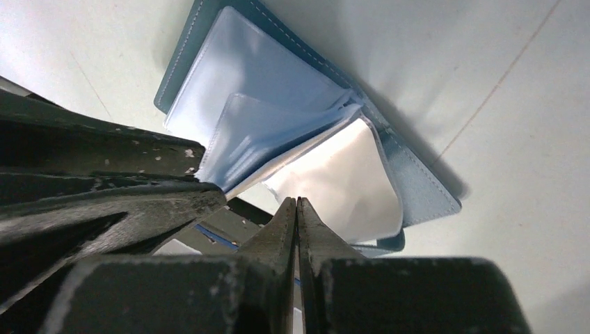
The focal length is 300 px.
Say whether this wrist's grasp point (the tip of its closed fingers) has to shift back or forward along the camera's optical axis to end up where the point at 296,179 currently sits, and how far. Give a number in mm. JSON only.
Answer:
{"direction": "forward", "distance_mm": 39}

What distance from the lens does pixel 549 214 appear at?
0.135 metres

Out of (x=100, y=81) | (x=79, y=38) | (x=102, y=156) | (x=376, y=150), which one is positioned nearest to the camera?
(x=102, y=156)

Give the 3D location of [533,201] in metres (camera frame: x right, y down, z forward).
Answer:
(0.108, 0.015, 0.135)

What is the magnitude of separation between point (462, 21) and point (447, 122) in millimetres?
41

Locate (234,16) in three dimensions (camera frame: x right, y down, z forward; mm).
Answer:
(-29, -70, 137)

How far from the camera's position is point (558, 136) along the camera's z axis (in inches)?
4.48

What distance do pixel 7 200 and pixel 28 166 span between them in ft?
0.116

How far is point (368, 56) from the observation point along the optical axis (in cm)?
12.7

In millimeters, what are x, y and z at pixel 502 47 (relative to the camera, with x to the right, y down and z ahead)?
(72, -42, 104)

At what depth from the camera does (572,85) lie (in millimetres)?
102

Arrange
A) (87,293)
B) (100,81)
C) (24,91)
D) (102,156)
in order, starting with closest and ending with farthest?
(87,293) → (102,156) → (100,81) → (24,91)

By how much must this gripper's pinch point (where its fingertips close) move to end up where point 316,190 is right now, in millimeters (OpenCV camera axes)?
(12, -4, 31)

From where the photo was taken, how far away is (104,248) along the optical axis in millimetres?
93

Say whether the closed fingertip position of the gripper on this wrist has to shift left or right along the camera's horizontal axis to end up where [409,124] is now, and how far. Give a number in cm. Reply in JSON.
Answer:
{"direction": "right", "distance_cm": 5.2}

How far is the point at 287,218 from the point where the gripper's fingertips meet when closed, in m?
0.040

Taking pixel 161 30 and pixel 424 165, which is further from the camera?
pixel 161 30

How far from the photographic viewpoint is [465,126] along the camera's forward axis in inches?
5.02

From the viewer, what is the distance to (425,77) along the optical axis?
122mm

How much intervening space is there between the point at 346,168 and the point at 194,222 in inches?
3.19

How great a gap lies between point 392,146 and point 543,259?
99mm

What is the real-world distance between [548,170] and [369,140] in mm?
75

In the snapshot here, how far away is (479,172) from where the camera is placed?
0.138 m

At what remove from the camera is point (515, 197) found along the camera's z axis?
13.7 centimetres

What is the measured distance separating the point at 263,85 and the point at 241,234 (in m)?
0.174

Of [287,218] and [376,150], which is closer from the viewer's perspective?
[287,218]
